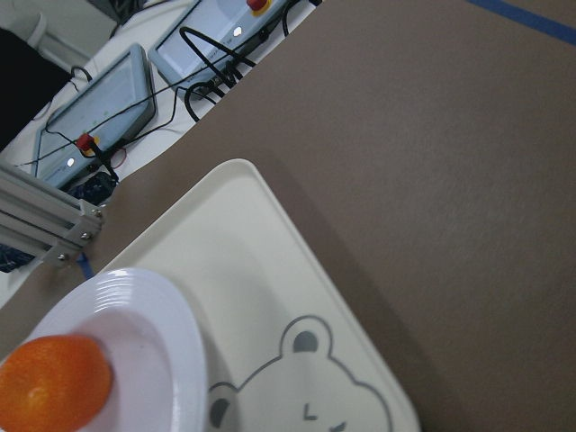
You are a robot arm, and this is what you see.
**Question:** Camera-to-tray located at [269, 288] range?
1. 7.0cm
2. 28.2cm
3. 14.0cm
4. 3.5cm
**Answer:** 2

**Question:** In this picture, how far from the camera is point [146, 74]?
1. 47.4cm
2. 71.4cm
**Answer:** 2

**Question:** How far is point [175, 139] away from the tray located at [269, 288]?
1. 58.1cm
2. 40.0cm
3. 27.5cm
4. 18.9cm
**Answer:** 2

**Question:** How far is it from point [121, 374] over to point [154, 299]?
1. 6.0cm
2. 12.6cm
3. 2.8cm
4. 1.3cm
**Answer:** 1

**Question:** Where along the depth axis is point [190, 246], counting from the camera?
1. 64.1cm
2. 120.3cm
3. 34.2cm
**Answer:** 3

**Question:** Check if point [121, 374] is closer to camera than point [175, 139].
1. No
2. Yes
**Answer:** 2

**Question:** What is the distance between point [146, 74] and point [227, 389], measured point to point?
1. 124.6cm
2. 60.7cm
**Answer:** 2

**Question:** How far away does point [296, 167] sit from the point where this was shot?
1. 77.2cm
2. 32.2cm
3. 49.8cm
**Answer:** 2

